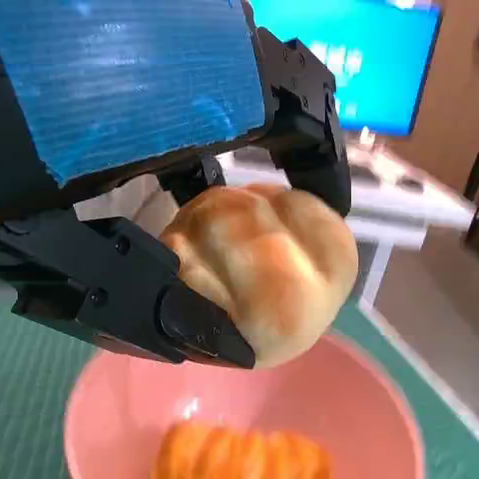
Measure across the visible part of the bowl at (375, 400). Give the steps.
Real span ≈ 18.3 cm
Edges: (67, 407), (408, 407)
Apparent span = 408 − 67 = 341 px
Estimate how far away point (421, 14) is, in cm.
96.2
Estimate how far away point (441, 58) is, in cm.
249.8
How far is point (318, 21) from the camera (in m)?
0.931
